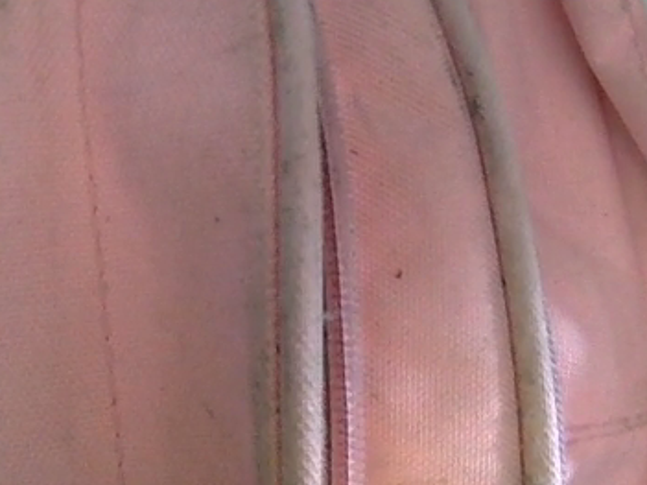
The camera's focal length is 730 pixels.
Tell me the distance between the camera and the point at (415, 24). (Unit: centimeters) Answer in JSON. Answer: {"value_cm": 11.0}
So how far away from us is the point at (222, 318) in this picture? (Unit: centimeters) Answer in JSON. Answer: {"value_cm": 9.5}
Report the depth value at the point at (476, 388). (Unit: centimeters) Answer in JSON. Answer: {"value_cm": 10.6}
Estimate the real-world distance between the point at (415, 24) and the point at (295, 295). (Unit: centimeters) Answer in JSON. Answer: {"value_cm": 4.8}
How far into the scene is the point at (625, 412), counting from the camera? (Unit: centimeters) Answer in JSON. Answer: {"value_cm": 12.6}
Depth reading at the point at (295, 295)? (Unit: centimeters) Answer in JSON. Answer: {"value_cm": 8.8}
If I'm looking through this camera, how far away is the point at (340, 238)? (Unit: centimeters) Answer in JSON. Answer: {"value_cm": 10.1}
